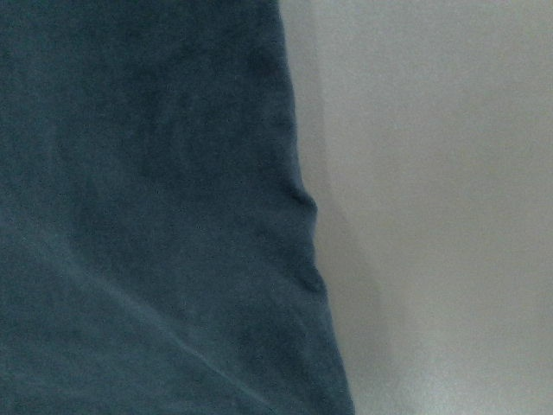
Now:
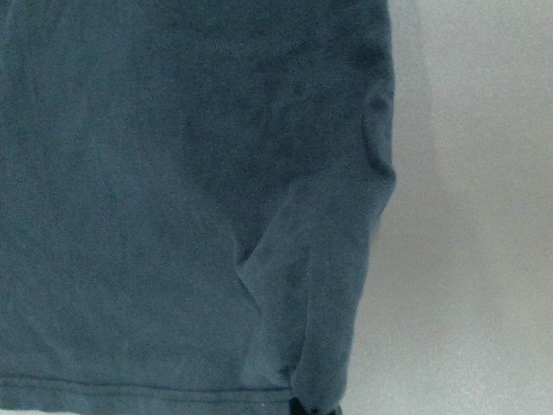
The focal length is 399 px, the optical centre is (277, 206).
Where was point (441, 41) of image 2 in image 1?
[344, 43]
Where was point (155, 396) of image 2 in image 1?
out of view
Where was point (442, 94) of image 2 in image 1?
[348, 103]
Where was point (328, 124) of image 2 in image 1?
[222, 141]
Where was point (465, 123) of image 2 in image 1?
[375, 135]
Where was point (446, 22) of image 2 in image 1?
[347, 21]
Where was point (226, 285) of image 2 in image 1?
[121, 329]
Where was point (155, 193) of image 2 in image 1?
[29, 226]
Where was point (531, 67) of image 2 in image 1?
[443, 71]
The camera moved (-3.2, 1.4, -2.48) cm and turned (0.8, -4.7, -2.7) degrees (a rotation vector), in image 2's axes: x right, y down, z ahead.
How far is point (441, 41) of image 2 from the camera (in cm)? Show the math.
Match in image 1: (344, 43)
Lens distortion: small
With the camera's turn undone = (344, 43) rotated by (-0.8, 4.7, 2.7) degrees = (385, 51)
Parallax in x = 385 − 441 = -56 px
Pixels from centre = 385 − 277 = 108 px
Depth = (focal length × move right − pixels from centre × move ahead) / parallax = (399 × (-3.2) − 108 × (-2.48)) / (-56) = (-1276.8 − (-267.84)) / (-56) = -1008.96 / (-56) = 18.0 cm
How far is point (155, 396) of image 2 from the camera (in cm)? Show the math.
Match in image 1: out of view, so can't triangulate
Estimated depth ≈ 23.4 cm
